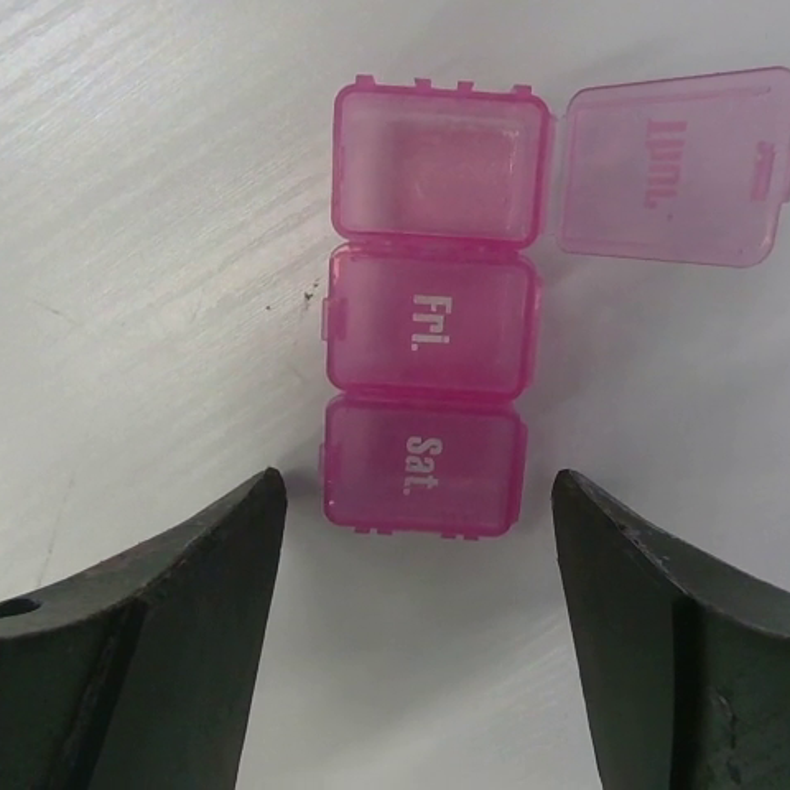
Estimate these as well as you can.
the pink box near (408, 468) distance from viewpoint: 4.9 inches
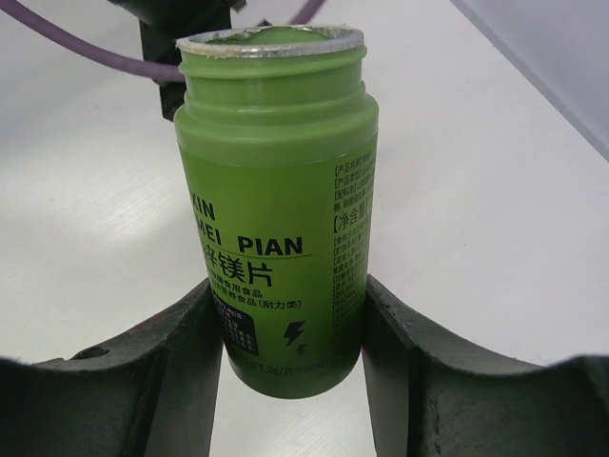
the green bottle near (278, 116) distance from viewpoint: 2.8 inches
